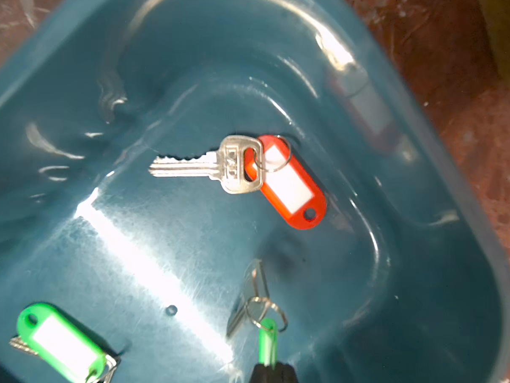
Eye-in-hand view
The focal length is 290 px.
is the green-tagged key at x=50, y=338 too wide for a gripper opening of 50 millimeters?
a) Yes b) No
b)

What 3D move in camera directions (left/right, up/down, forward/back) takes the red-tagged key at x=290, y=188 to the position of the green-tagged key at x=50, y=338?
a) left: 121 millimeters, then up: 70 millimeters, then forward: 8 millimeters b) left: 121 millimeters, then down: 70 millimeters, then forward: 8 millimeters c) right: 121 millimeters, then up: 70 millimeters, then forward: 8 millimeters d) right: 121 millimeters, then down: 70 millimeters, then forward: 8 millimeters
b)

